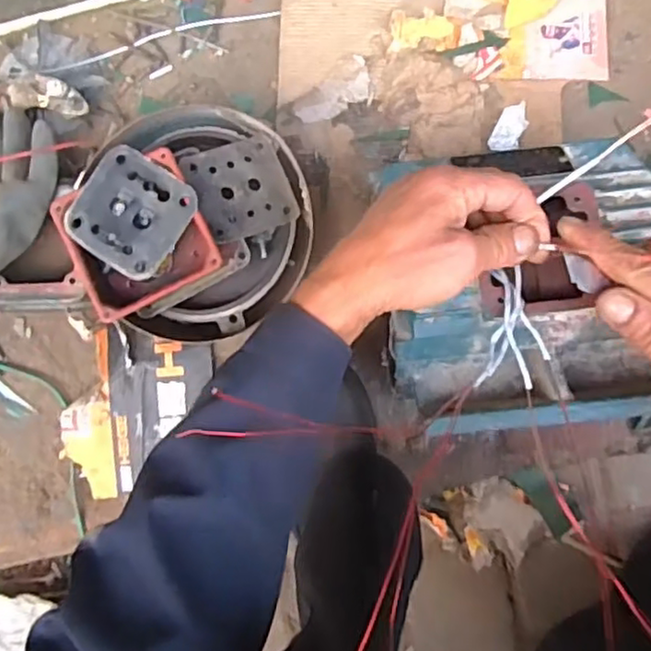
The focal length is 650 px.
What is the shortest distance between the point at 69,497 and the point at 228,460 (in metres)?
0.386

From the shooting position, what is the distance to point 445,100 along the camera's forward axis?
0.601 metres

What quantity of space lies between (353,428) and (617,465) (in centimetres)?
40.3

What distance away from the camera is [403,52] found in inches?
23.42

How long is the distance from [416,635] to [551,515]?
0.206 m

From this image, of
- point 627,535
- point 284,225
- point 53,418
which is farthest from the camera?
point 627,535

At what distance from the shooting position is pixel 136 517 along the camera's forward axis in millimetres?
335

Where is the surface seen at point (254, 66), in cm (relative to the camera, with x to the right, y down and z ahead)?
(-7.1, -25.8, 60.9)

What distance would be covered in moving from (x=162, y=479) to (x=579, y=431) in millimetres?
424

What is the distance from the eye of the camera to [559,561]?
30.97 inches

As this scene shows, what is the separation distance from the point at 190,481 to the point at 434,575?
54.0 centimetres

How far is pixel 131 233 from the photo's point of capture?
500mm

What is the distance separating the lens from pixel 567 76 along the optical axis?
605mm

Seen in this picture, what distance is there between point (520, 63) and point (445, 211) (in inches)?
13.31

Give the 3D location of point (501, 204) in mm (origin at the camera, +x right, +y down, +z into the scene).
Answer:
(100, -71, 369)

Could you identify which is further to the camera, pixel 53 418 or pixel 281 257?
pixel 53 418

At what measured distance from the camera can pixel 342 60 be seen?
595 millimetres

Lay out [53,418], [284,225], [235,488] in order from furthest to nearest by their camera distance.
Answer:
1. [53,418]
2. [284,225]
3. [235,488]

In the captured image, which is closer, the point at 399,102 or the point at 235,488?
the point at 235,488

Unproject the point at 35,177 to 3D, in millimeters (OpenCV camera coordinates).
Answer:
(-259, -134, 557)

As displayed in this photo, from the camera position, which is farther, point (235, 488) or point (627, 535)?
point (627, 535)

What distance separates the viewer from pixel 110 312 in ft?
1.667

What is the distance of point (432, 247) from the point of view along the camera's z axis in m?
0.339
